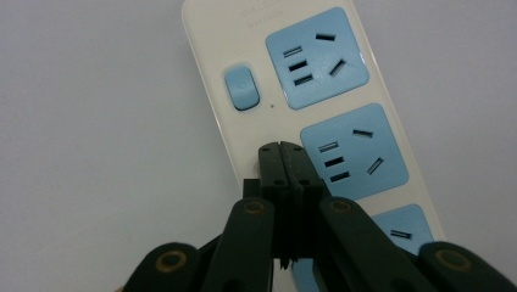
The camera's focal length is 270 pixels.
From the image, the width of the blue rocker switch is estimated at 1.1 centimetres.
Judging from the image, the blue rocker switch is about 1.8 centimetres long.
